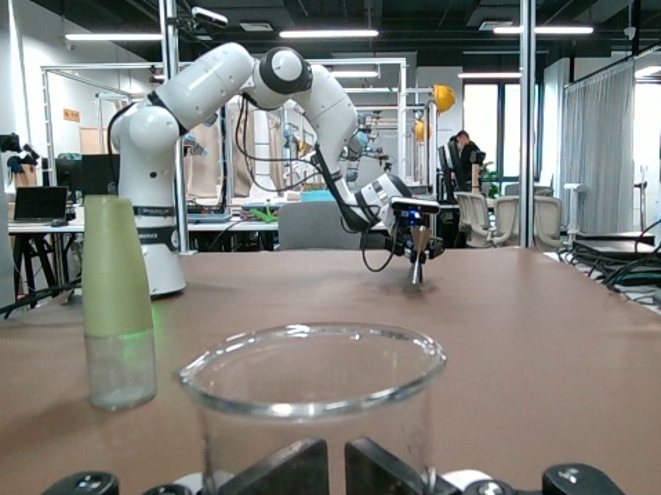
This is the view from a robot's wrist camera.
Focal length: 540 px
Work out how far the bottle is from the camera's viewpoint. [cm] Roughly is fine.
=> 58 cm
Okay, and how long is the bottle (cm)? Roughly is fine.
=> 24 cm
